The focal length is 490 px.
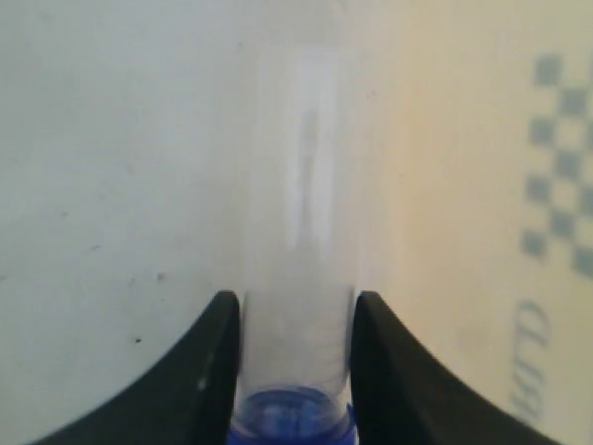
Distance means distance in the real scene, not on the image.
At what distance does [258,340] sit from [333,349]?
1.4 cm

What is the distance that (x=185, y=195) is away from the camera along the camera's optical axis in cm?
13.8

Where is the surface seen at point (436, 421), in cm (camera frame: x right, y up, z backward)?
(1.9, -2.7, -6.7)

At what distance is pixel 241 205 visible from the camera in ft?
0.470

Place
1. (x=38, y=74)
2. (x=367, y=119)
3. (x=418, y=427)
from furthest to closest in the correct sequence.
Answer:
(x=367, y=119) > (x=38, y=74) > (x=418, y=427)

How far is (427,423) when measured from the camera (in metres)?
0.066

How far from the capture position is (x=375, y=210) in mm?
147

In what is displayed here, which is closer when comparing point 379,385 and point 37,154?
point 379,385

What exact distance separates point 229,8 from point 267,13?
0.011 meters

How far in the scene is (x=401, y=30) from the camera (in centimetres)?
13.8

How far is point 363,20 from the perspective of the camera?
0.456 feet

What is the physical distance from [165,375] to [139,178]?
6.9 cm

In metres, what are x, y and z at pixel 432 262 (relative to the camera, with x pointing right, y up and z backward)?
(0.036, -0.011, -0.130)

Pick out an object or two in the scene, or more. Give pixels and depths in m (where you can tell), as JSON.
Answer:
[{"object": "checkered label", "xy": [567, 160], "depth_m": 0.092}, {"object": "blue cap", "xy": [292, 427]}, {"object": "clear capped tube", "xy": [299, 230]}]

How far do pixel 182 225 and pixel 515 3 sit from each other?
0.100 metres

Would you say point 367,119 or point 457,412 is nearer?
point 457,412

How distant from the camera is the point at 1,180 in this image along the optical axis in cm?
12.3

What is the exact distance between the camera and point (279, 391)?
0.080 meters
